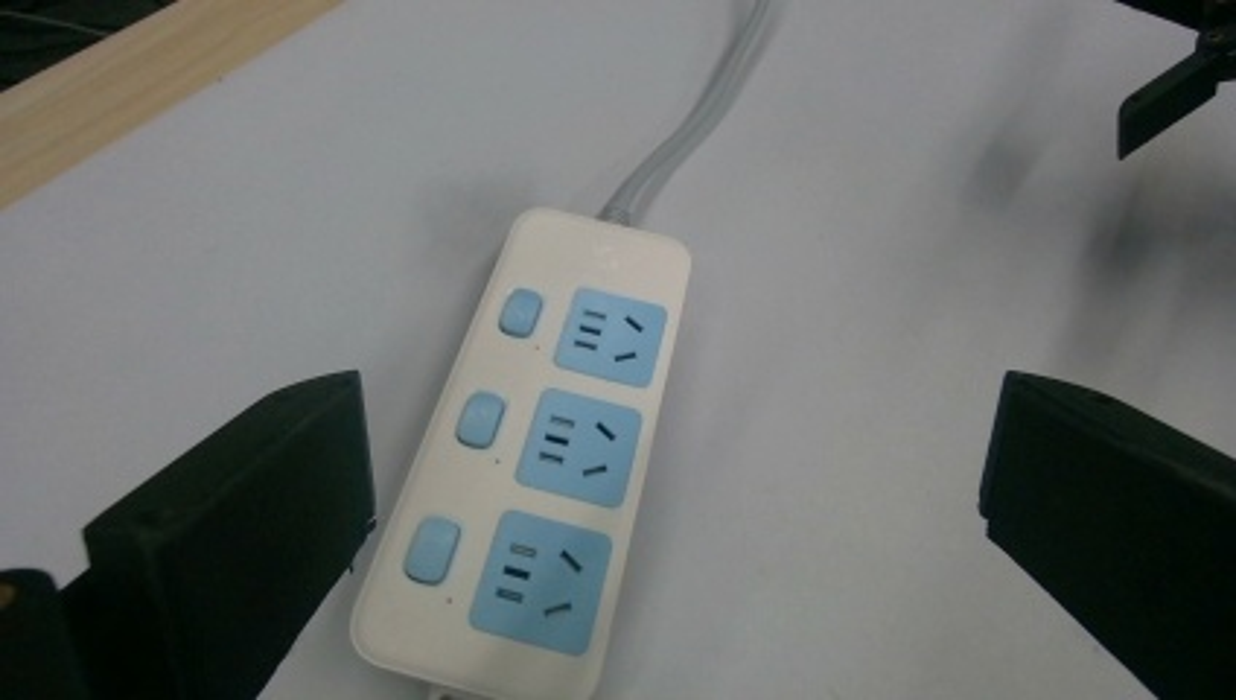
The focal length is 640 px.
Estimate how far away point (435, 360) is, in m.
0.245
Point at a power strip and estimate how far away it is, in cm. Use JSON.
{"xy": [532, 453], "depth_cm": 19.9}
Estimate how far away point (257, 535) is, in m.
0.064
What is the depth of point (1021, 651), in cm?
21.2
